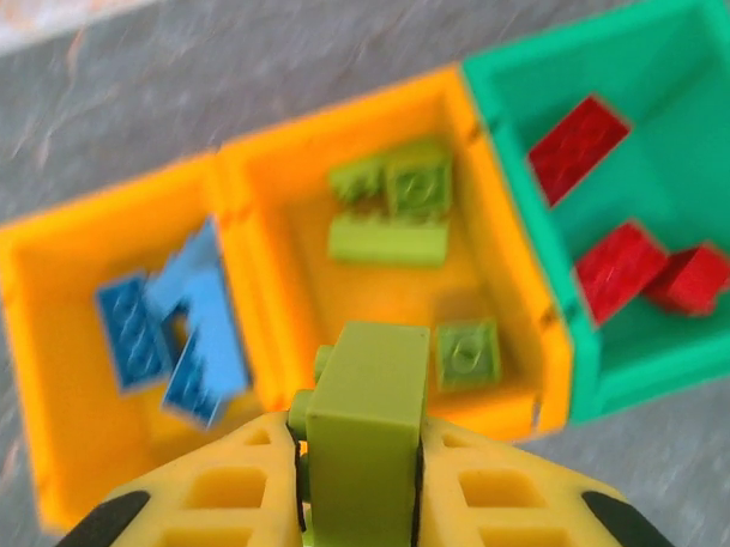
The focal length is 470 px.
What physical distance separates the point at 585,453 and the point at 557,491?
234 millimetres

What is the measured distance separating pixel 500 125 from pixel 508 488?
0.574ft

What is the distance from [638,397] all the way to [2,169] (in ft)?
1.37

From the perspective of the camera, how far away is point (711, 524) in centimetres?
25.4

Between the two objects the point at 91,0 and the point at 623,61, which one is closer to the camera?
the point at 623,61

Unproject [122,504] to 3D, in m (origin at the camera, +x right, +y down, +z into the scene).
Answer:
(-0.031, 0.030, 0.061)

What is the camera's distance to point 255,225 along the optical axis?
8.42 inches

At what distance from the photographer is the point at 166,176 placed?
22.2 centimetres

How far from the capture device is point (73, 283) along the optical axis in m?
0.26

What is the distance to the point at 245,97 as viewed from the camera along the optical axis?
308 mm

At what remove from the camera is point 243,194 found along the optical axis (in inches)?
8.51

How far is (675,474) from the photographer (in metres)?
0.26

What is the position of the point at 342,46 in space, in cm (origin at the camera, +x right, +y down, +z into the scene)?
(-1.5, -15.1, 30.7)

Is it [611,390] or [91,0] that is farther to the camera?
[91,0]

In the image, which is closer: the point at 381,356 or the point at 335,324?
the point at 381,356

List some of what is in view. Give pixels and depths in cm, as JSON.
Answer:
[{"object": "green container", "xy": [694, 89], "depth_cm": 22.8}, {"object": "lime green lego", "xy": [367, 418], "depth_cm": 7.4}]

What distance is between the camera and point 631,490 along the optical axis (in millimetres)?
260

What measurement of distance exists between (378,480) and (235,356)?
0.534ft
